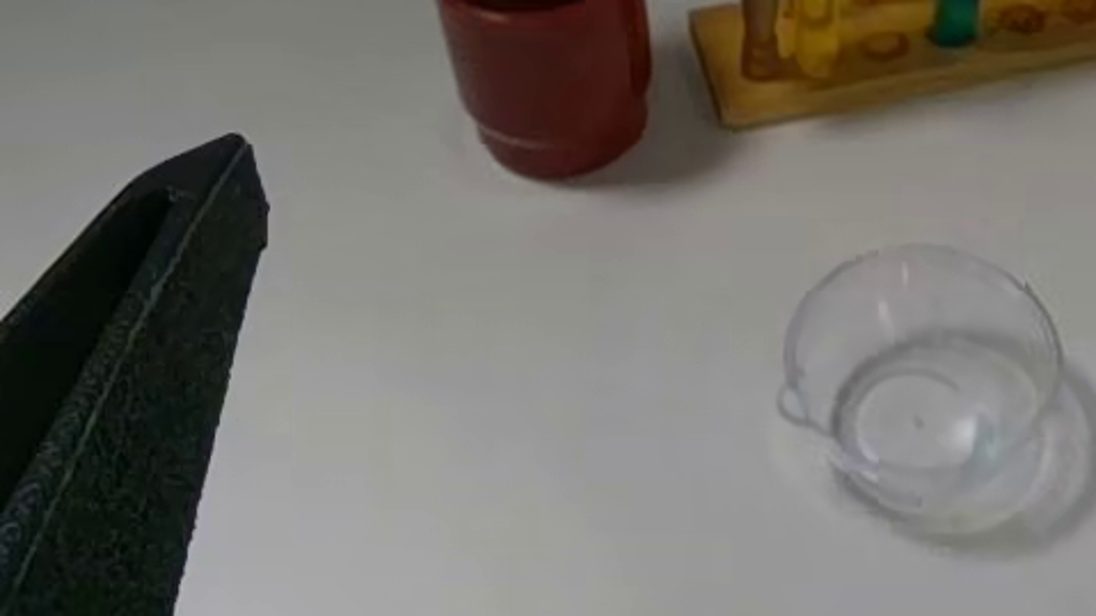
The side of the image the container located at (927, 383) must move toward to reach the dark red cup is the left.
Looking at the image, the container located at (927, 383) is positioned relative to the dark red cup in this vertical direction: down.
